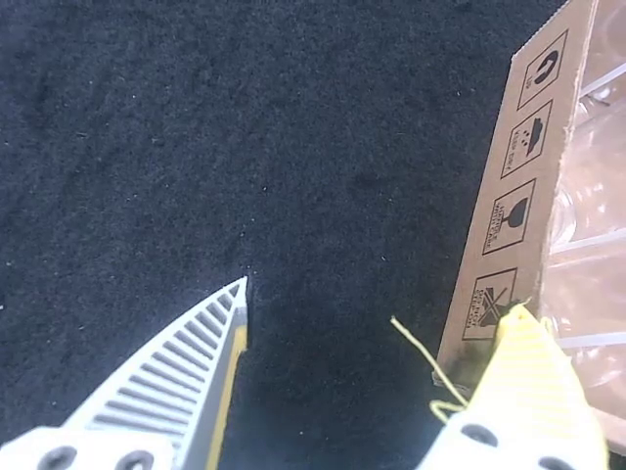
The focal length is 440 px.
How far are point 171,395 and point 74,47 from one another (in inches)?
5.67

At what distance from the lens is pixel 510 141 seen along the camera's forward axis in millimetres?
176

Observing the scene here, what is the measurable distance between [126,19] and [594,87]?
20.2 centimetres

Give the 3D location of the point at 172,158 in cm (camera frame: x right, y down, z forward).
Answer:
(-4.8, -2.7, 16.7)

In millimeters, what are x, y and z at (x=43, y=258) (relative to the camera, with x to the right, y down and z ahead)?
(-87, 10, 151)

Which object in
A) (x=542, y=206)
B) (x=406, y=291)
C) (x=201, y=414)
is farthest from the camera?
(x=406, y=291)

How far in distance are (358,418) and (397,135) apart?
0.363 feet

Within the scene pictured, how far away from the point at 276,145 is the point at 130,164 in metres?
0.06

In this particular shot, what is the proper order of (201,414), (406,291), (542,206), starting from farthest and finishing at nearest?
(406,291), (542,206), (201,414)

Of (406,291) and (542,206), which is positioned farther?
(406,291)

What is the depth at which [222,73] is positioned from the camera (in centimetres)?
17.8

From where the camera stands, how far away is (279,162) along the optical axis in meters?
0.17

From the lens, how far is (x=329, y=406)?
0.15 metres

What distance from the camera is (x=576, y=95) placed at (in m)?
0.15

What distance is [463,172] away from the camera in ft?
0.61

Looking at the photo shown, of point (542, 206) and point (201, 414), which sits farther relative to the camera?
point (542, 206)

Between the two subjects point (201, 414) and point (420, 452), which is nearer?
point (201, 414)

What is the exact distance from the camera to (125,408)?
0.09m

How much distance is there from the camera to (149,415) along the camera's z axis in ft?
0.28

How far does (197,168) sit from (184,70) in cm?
4.2

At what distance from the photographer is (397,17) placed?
200mm

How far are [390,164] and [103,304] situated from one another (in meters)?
0.12

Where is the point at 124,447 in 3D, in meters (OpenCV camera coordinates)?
(-0.028, 0.035, 0.071)
